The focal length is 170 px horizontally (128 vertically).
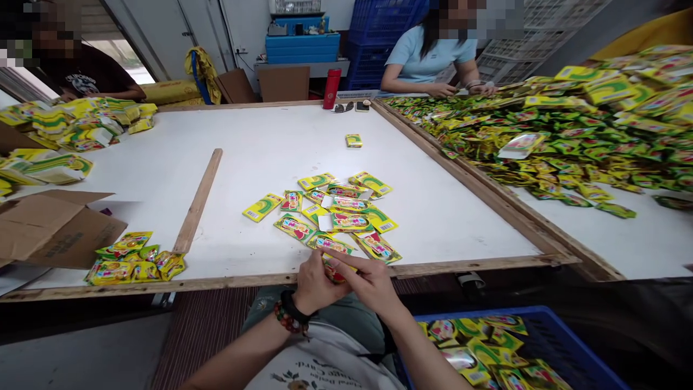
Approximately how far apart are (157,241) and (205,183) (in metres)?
0.241

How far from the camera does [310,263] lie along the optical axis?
27.7 centimetres

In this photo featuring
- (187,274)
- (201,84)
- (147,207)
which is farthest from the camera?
(201,84)

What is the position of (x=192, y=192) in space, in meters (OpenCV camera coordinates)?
(-0.444, -0.011, 0.387)

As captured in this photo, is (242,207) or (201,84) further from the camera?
(201,84)

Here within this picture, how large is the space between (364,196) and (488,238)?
31.2cm

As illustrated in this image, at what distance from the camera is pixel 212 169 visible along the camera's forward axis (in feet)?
1.527

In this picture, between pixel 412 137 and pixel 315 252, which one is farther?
pixel 412 137

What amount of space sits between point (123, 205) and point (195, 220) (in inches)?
9.93

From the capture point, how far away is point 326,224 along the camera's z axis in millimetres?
407

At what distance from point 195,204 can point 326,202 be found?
367mm

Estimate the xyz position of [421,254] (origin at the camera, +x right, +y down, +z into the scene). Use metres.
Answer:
(0.163, 0.185, 0.480)

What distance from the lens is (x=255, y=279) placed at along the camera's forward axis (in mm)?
295

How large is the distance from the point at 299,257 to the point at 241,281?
133 millimetres

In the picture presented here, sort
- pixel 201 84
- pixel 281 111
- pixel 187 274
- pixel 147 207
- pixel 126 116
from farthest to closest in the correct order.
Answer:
pixel 201 84 > pixel 281 111 > pixel 126 116 > pixel 147 207 > pixel 187 274

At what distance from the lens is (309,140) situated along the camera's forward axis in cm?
74.0

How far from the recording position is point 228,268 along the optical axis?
1.008 feet

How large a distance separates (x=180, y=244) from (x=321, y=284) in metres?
0.328

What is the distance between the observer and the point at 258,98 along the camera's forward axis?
2.028 meters

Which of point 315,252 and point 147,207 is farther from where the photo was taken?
point 147,207

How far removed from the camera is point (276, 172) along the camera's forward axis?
0.551m

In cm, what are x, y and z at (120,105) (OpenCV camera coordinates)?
(-91.3, -50.4, 44.1)

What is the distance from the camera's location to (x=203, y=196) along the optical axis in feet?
1.307
